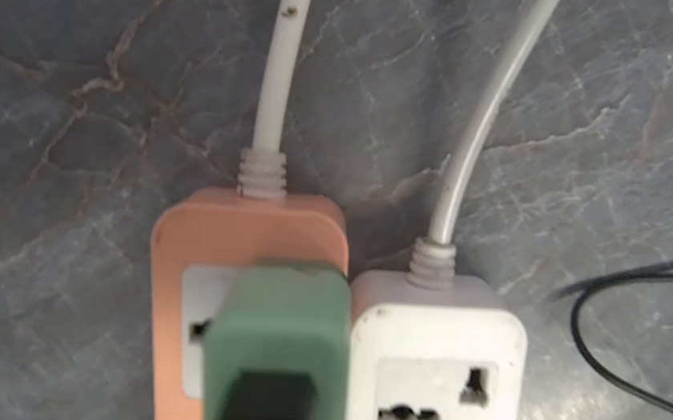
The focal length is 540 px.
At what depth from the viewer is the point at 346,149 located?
163 mm

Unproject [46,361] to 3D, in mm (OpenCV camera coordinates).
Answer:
(-89, 45, 170)

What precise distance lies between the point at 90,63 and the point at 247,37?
0.044m

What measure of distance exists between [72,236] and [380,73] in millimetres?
101

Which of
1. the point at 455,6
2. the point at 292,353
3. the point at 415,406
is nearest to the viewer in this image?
the point at 292,353

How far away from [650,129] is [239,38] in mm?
125

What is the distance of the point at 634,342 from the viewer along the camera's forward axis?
0.564ft

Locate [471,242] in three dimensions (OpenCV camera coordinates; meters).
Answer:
(0.043, 0.010, 0.166)

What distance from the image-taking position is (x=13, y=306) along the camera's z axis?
168 mm

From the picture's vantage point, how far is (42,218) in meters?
0.164

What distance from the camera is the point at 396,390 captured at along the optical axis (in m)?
0.130

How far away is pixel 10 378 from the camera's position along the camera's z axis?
0.171 meters

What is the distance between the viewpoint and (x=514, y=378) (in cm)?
12.9

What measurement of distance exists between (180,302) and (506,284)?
0.099 meters

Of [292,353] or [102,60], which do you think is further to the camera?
[102,60]

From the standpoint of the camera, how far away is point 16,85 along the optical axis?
0.160 metres

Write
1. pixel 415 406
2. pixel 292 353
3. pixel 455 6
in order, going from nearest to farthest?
pixel 292 353 < pixel 415 406 < pixel 455 6

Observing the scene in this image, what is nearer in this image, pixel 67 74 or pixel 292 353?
pixel 292 353

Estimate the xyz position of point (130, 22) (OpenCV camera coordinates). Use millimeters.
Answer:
(-56, -47, 158)

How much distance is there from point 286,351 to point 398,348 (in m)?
0.042

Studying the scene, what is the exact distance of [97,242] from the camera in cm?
16.5

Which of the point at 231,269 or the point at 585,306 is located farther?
the point at 585,306
